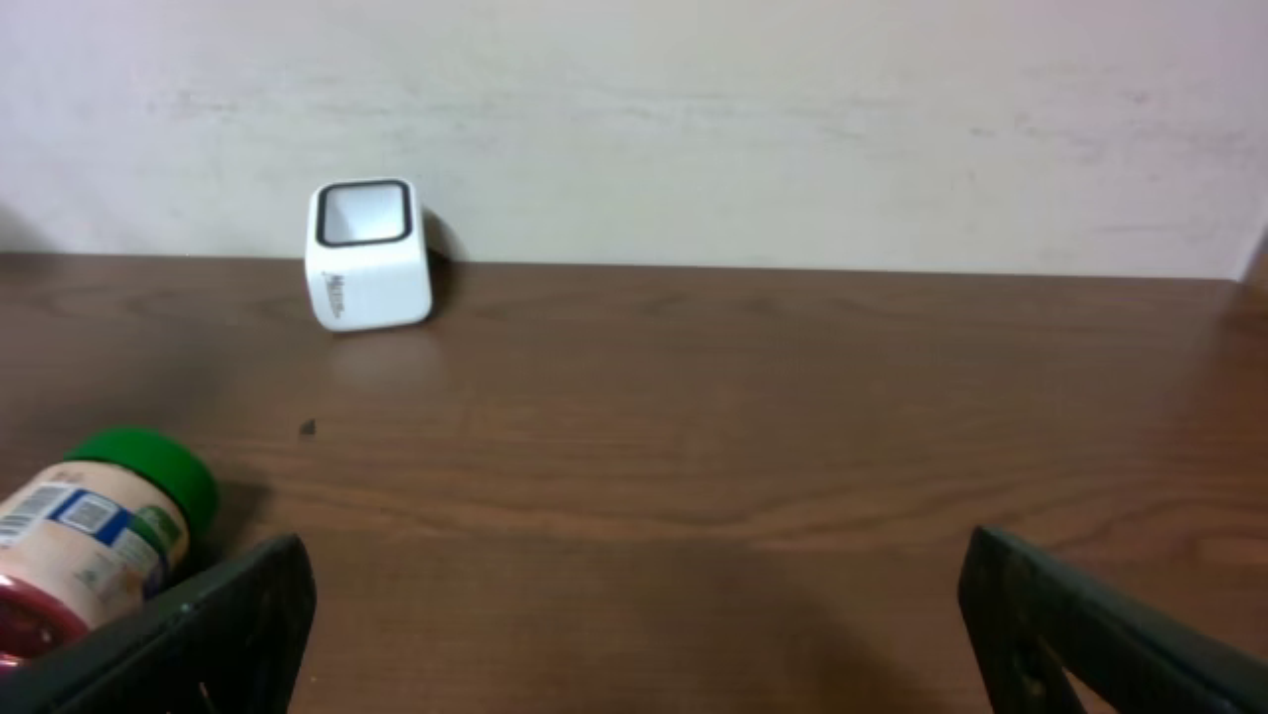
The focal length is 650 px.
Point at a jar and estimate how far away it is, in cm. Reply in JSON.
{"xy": [90, 536], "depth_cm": 24.0}
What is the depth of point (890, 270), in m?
0.597
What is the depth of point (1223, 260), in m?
0.574
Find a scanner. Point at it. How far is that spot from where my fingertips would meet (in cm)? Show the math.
Where the fingertips would meet: pixel (626, 590), depth ≈ 9.5 cm
Scanner: pixel (371, 254), depth ≈ 47.5 cm
Ahead = object depth - fingertip depth = 47.5 - 9.5 = 38.0 cm
Right of the fingertips ≈ -19.0 cm
Down from the fingertips ≈ -10.8 cm
Total distance = √(ahead² + right² + down²) = √(38.0² + (-19.0)² + (-10.8)²) = 43.8 cm
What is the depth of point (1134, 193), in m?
0.547
